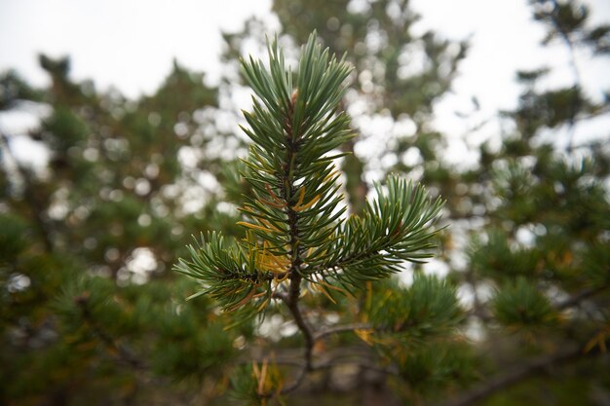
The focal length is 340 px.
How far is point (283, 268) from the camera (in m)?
0.310
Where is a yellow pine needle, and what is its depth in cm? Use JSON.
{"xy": [254, 226], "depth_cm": 29.2}
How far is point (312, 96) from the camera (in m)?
0.265
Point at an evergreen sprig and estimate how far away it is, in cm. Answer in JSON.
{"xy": [307, 198], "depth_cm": 28.2}
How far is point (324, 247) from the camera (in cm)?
29.3
